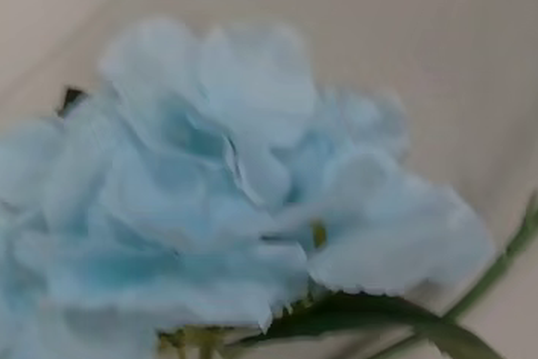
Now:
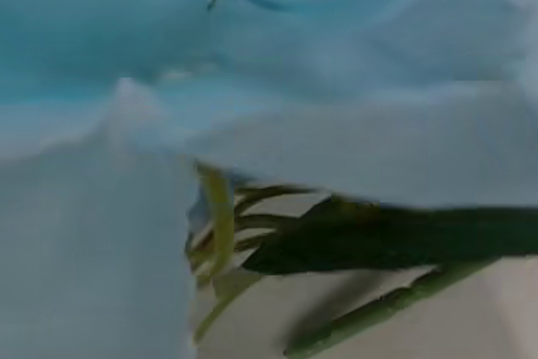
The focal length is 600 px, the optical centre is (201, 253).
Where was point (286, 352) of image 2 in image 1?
out of view
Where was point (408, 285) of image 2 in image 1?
out of view
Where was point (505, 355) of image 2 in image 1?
out of view
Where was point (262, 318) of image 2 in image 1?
out of view
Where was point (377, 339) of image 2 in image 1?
out of view
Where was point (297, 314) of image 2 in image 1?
out of view
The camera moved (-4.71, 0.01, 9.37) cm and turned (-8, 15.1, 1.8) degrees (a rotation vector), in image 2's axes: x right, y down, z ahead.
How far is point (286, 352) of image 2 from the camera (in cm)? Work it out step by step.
In image 1: out of view, so can't triangulate
Depth ≈ 14.2 cm
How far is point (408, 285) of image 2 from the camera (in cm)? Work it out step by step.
In image 1: out of view, so can't triangulate
Depth ≈ 13.3 cm
